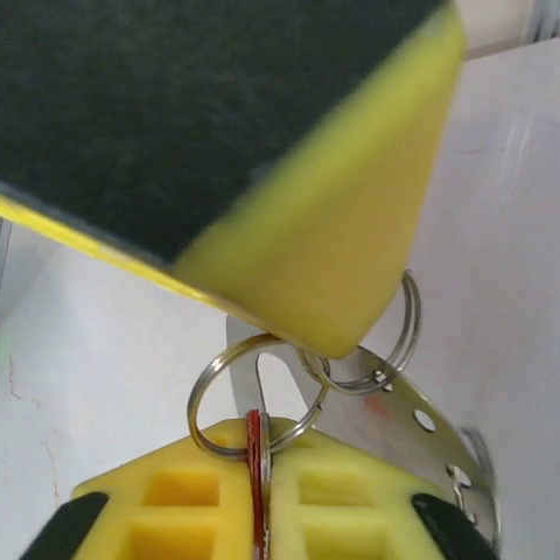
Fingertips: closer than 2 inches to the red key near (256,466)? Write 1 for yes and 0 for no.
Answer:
1
